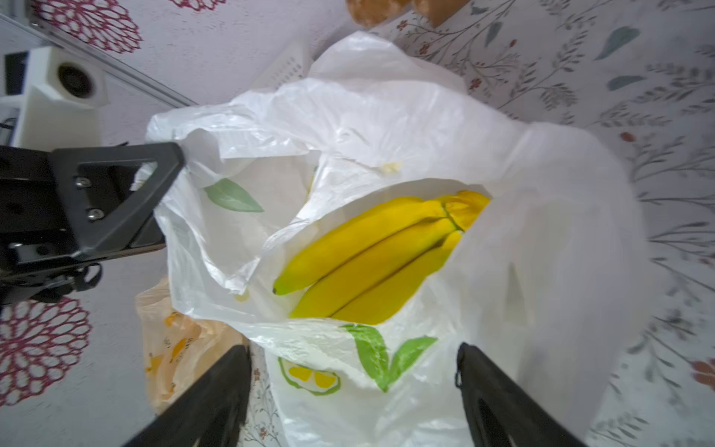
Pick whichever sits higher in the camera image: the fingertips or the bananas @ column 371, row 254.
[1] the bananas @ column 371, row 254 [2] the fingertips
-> 1
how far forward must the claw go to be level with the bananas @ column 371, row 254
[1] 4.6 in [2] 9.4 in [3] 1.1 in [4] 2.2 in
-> 1
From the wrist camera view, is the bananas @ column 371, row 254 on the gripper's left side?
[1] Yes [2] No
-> 2
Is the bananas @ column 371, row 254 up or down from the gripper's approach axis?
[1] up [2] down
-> 2
